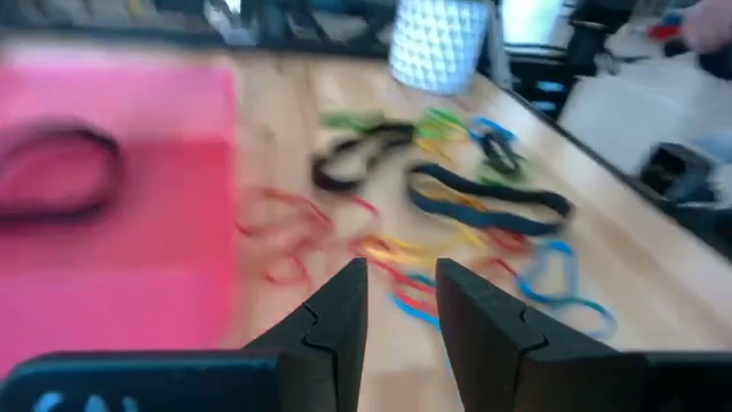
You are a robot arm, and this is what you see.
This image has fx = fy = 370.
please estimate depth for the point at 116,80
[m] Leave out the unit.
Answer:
0.317
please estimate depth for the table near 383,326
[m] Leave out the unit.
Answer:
0.212
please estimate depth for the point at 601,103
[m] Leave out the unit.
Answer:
2.639
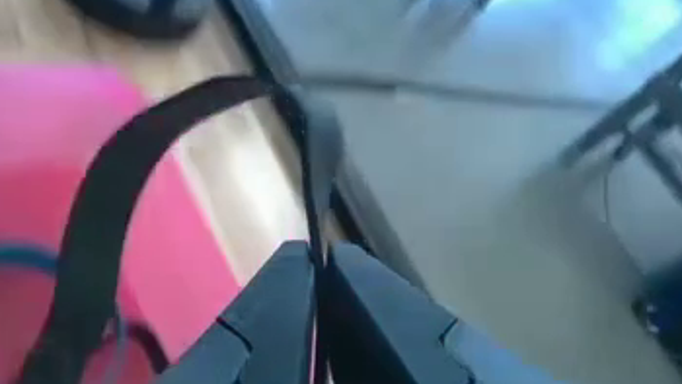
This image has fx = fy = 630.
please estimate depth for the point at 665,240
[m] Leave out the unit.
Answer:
2.905
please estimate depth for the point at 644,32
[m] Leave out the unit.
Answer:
4.250
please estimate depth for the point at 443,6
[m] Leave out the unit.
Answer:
3.345
